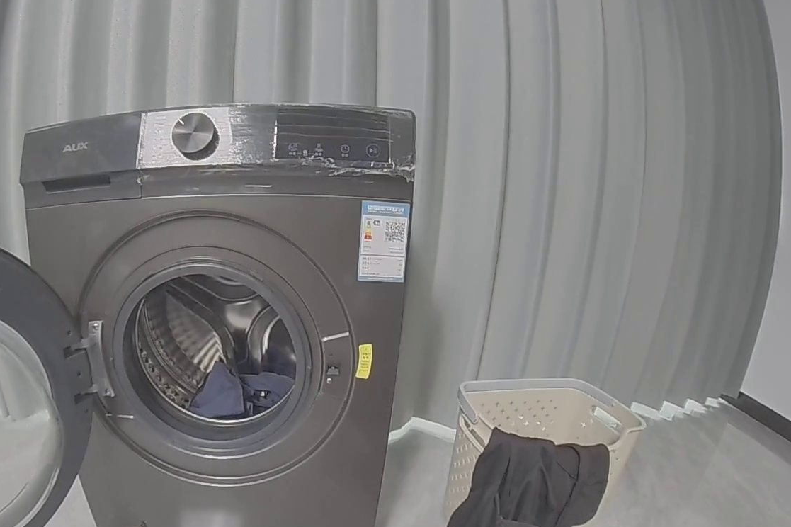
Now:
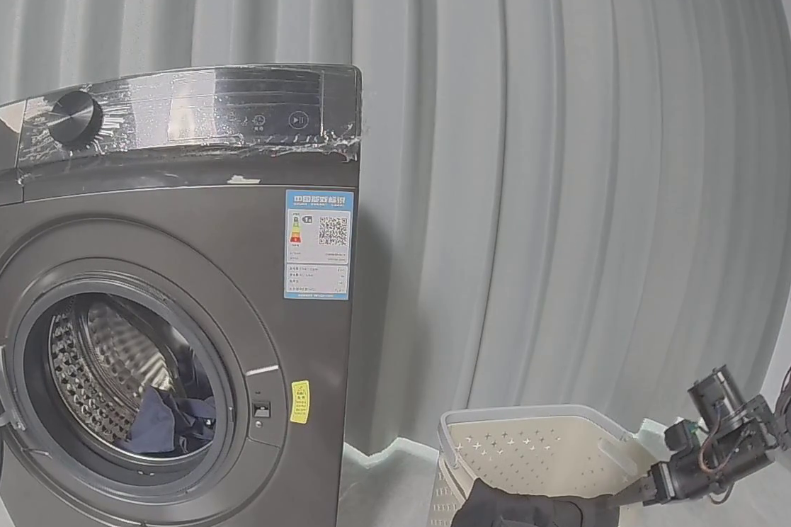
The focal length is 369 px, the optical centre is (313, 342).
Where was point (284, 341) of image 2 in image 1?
[354, 313]
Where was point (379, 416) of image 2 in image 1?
[398, 395]
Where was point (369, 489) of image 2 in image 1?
[391, 460]
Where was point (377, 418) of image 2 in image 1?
[396, 397]
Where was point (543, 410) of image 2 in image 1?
[543, 382]
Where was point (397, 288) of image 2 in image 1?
[415, 282]
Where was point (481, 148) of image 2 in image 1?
[487, 160]
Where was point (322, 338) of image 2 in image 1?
[383, 311]
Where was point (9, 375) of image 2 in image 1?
[105, 347]
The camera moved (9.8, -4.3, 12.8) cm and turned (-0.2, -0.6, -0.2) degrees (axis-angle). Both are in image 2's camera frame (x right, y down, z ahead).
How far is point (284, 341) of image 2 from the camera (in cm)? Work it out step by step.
Match in image 1: (354, 313)
Lens distortion: small
With the camera's turn undone = (354, 313) rotated by (0.2, 0.6, 0.2) degrees = (358, 312)
Parallax in x = 358 - 284 = 74 px
Pixels from centre = 358 - 313 = 45 px
Depth = (focal length * move right - pixels from centre * move ahead) / parallax = (369 * 9.8 - 45 * 12.8) / 74 = (3616.2 - 576) / 74 = 3040.2 / 74 = 41.1 cm
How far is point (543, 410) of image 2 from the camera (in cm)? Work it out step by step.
Match in image 1: (543, 382)
Lens distortion: too large to triangulate
Depth by eye: about 68.5 cm
